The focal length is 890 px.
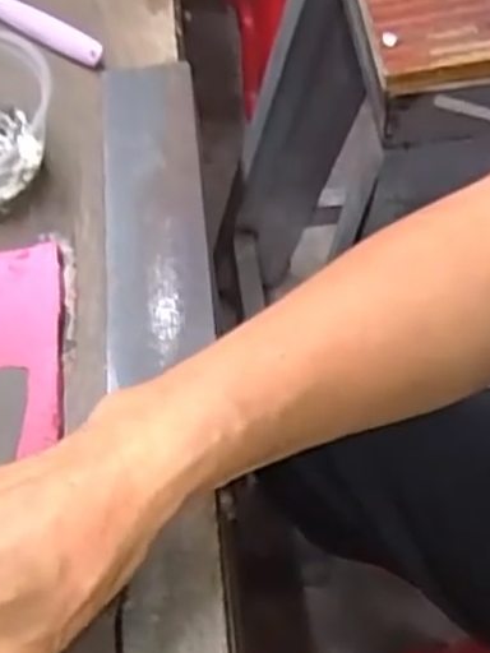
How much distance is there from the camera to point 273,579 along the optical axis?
102.9 centimetres

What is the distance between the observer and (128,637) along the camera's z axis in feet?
1.108

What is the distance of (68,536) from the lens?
10.95 inches

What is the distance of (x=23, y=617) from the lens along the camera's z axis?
275mm

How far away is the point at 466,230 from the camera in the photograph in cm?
33.9

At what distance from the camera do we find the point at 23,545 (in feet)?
0.899

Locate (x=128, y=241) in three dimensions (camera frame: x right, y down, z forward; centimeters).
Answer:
(-5.6, -4.1, 42.7)

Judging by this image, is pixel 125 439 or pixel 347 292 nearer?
pixel 125 439

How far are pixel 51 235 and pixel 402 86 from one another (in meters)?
0.242

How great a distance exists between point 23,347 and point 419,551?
0.318 m

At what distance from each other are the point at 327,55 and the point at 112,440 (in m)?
0.627

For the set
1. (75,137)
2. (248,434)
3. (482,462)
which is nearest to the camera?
(248,434)

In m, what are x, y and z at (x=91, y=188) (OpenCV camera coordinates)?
(-0.079, -0.071, 0.458)

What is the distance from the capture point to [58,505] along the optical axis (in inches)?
11.08

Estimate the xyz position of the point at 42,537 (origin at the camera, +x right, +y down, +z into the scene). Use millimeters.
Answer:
(-63, 66, 276)

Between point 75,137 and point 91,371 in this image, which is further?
point 75,137

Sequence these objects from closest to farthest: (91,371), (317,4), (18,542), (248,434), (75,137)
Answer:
(18,542)
(248,434)
(91,371)
(75,137)
(317,4)

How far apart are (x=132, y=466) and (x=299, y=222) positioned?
2.864 ft

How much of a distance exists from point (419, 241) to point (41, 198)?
210mm

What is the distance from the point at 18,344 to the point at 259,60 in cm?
116.5

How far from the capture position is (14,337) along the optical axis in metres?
0.399

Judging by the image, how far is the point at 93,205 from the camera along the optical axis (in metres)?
0.452

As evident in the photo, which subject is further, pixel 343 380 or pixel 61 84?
pixel 61 84
